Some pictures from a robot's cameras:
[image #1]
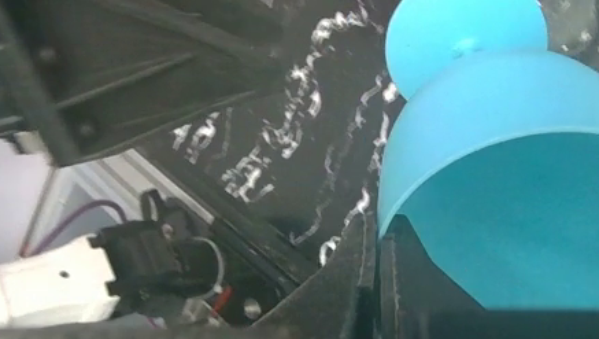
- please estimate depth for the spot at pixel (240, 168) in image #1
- The spot at pixel (240, 168) in image #1 has a depth from the camera of 26.3in.
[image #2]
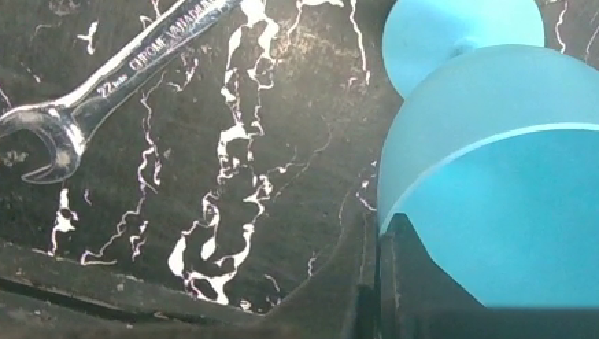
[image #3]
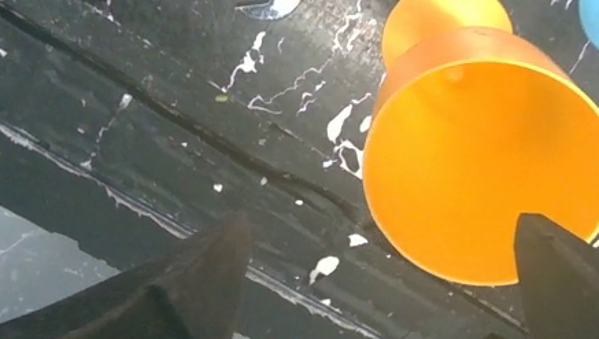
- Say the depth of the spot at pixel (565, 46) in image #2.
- The distance between the lens and the spot at pixel (565, 46) in image #2 is 10.8in.
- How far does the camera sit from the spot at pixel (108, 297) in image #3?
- Measured from the camera, the spot at pixel (108, 297) in image #3 is 3.8in away.
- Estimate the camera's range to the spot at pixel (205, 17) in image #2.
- The camera is separated from the spot at pixel (205, 17) in image #2 by 11.3in.
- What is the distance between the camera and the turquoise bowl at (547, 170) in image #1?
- The camera depth at the turquoise bowl at (547, 170) in image #1 is 6.8in.
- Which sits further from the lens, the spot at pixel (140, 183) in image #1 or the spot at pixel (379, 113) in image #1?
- Of the two, the spot at pixel (379, 113) in image #1 and the spot at pixel (140, 183) in image #1, the farther is the spot at pixel (140, 183) in image #1.
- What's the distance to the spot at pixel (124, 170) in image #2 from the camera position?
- From the lens, the spot at pixel (124, 170) in image #2 is about 13.0in away.
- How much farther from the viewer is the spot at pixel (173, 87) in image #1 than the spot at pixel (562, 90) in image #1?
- The depth gap between the spot at pixel (562, 90) in image #1 and the farther spot at pixel (173, 87) in image #1 is 4.2in.
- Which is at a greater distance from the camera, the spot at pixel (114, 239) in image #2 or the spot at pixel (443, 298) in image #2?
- When the spot at pixel (114, 239) in image #2 and the spot at pixel (443, 298) in image #2 are compared by camera distance, the farther is the spot at pixel (114, 239) in image #2.
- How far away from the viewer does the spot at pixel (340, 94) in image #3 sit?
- The camera's distance to the spot at pixel (340, 94) in image #3 comes out to 13.9in.
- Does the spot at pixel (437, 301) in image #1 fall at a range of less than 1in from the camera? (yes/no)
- no
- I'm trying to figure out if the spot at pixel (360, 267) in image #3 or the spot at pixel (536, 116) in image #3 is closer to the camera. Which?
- Comparing how far the spot at pixel (360, 267) in image #3 and the spot at pixel (536, 116) in image #3 are from the camera, the nearer is the spot at pixel (536, 116) in image #3.
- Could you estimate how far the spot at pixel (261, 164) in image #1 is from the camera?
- From the lens, the spot at pixel (261, 164) in image #1 is about 25.6in away.
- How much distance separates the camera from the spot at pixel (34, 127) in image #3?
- The range from the camera to the spot at pixel (34, 127) in image #3 is 15.5in.
